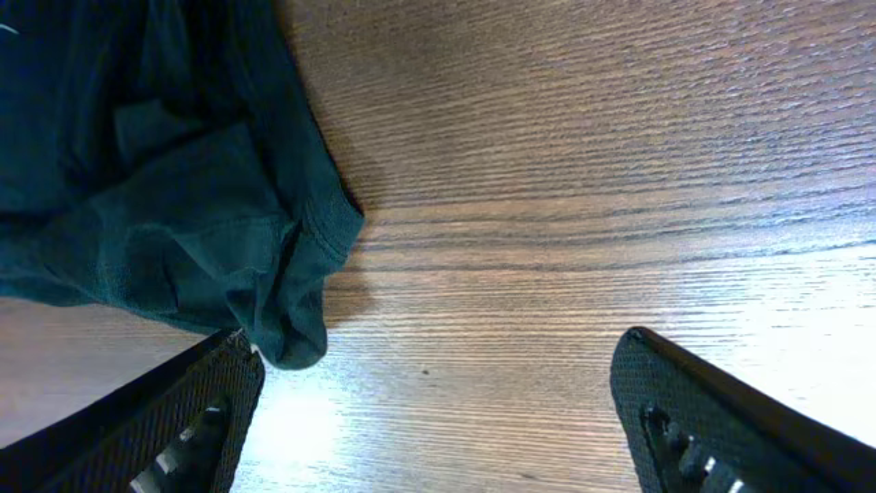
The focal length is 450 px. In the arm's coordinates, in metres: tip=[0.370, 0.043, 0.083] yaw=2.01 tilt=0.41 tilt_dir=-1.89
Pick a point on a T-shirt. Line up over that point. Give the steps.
T-shirt: at (181, 218)
Where the gripper would land: (505, 296)
Error right in the picture ≈ -0.122 m
Error up in the picture ≈ 0.033 m
Picture right, in the arm's axes = (cos(yaw), sin(yaw)) = (cos(2.01), sin(2.01)) = (-0.425, 0.905)
Picture up, in the arm's axes = (-sin(yaw), cos(yaw)) = (-0.905, -0.425)
Move = error right × picture right + error up × picture up = -0.122 × (-0.425, 0.905) + 0.033 × (-0.905, -0.425) = (0.022, -0.124) m
New position = tip + move = (0.370, 0.043) + (0.022, -0.124) = (0.392, -0.081) m
Distance to move = √(0.022² + (-0.124)²) = 0.126 m
Lined up already (within 0.02 m)? 0.126 ≥ 0.02, so no
